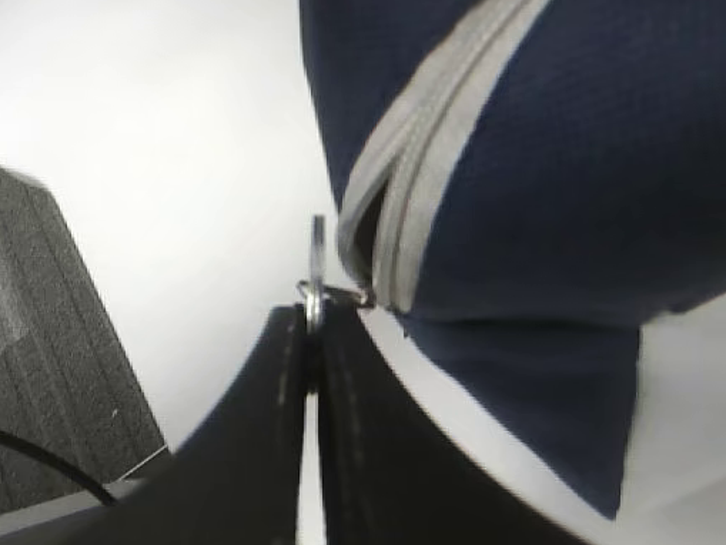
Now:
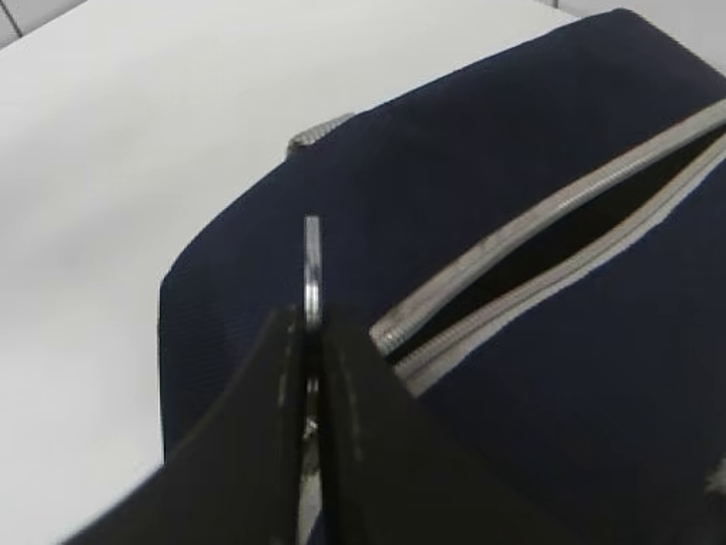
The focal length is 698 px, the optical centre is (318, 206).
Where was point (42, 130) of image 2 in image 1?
out of view
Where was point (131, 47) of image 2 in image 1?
out of view
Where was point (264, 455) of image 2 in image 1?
on the gripper
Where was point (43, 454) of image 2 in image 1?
[169, 98]
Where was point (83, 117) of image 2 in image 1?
out of view
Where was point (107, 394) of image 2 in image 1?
[235, 42]
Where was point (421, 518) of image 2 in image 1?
on the gripper
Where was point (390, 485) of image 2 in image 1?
on the gripper
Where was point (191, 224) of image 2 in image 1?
out of view
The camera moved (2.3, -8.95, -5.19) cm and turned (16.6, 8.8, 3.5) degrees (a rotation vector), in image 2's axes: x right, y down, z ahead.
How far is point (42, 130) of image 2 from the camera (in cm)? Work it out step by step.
In image 1: out of view, so can't triangulate
Estimated depth ≈ 64.0 cm
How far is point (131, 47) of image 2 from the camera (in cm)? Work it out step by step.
In image 1: out of view, so can't triangulate
Estimated depth ≈ 70.3 cm
